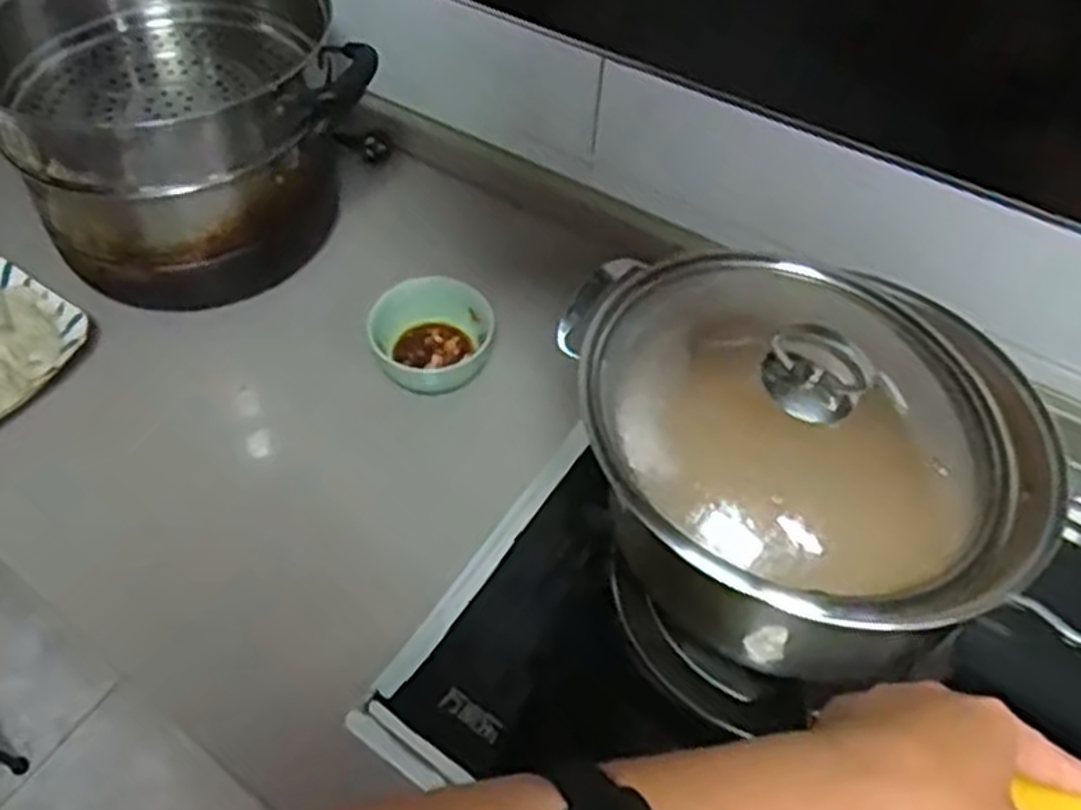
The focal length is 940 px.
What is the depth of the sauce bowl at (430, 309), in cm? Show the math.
Endpoints: (365, 330), (496, 330)
Real size ≈ 11.8 cm
Size in pixels = 496 - 365 = 131 px
Distance = focal length · real size / size in pixels = 940 · 11.8 / 131 = 84.7 cm
